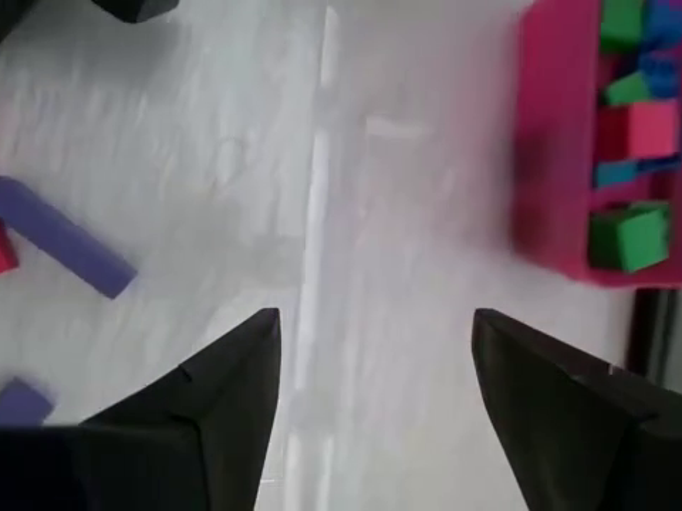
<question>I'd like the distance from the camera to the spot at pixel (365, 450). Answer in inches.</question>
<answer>11.4 in</answer>
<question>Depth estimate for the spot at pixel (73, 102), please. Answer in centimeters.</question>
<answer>22.9 cm</answer>
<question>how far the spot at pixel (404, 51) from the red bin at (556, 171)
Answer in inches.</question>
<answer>4.4 in</answer>
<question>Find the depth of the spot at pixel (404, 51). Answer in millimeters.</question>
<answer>278 mm</answer>
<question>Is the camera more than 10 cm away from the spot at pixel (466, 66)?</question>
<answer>yes</answer>
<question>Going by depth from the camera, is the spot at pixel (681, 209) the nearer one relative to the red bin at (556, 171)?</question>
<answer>no</answer>
